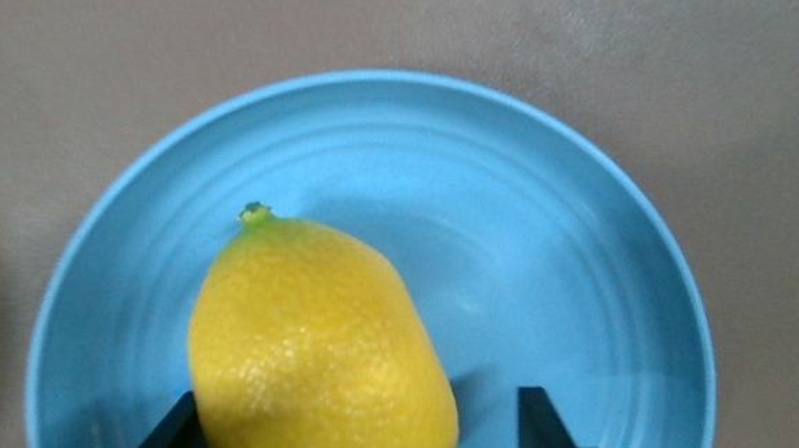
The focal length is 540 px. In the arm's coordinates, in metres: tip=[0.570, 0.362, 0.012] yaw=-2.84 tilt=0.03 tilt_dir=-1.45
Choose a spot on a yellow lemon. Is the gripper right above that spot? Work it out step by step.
Yellow lemon: pixel (320, 374)
Where the gripper would land: (367, 398)
Gap right in the image ~ -0.007 m
Gap up in the image ~ 0.028 m
Image right, in the arm's axes = (cos(yaw), sin(yaw)) = (cos(-2.84), sin(-2.84)) = (-0.955, -0.297)
Image up, in the arm's axes = (-sin(yaw), cos(yaw)) = (0.297, -0.955)
Move = gap right * image right + gap up * image up = -0.007 * (-0.955, -0.297) + 0.028 * (0.297, -0.955) = (0.015, -0.025) m
New position = tip + move = (0.570, 0.362) + (0.015, -0.025) = (0.585, 0.337) m
Length of the move = sqrt(0.015**2 + (-0.025)**2) = 0.029 m
Lined up (within 0.02 m)? 0.029 >= 0.02, so no
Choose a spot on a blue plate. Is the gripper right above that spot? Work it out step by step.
Blue plate: pixel (566, 242)
Where the gripper would land: (367, 398)
Gap right in the image ~ 0.058 m
Gap up in the image ~ 0.048 m
Image right, in the arm's axes = (cos(yaw), sin(yaw)) = (cos(-2.84), sin(-2.84)) = (-0.955, -0.297)
Image up, in the arm's axes = (-sin(yaw), cos(yaw)) = (0.297, -0.955)
Move = gap right * image right + gap up * image up = 0.058 * (-0.955, -0.297) + 0.048 * (0.297, -0.955) = (-0.041, -0.063) m
New position = tip + move = (0.570, 0.362) + (-0.041, -0.063) = (0.529, 0.299) m
Length of the move = sqrt((-0.041)**2 + (-0.063)**2) = 0.075 m
Lined up (within 0.02 m)? 0.075 >= 0.02, so no
